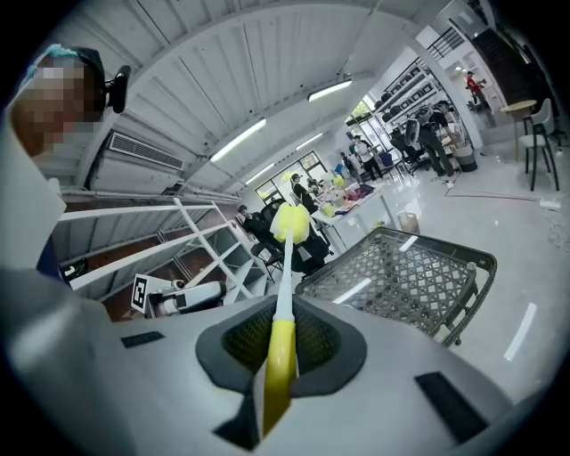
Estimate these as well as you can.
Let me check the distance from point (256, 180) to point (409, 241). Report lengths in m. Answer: They're about 4.56 meters apart.
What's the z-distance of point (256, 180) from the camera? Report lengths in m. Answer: Close to 4.41 meters.
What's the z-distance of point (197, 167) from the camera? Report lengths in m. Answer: Close to 2.12 meters.
